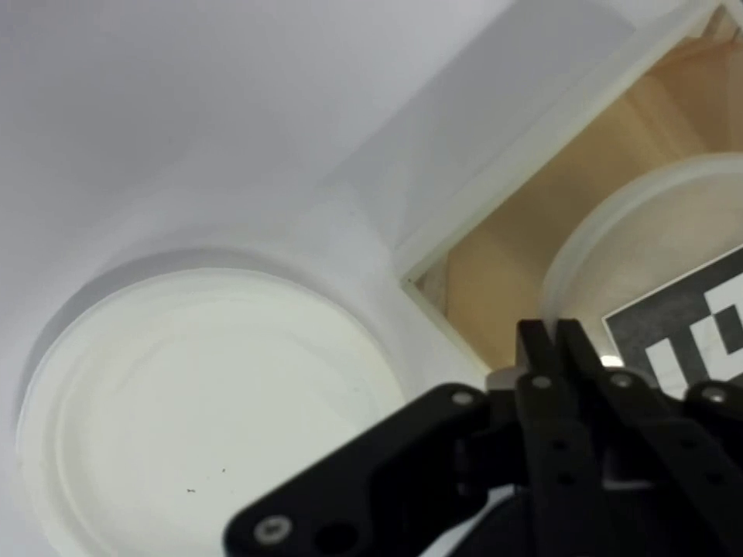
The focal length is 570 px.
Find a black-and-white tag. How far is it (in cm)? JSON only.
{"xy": [710, 329], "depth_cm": 18.6}
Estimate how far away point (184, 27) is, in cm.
20.7
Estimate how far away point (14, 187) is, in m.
0.21
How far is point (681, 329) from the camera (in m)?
0.19
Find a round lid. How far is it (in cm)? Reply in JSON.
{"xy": [214, 376], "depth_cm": 23.1}
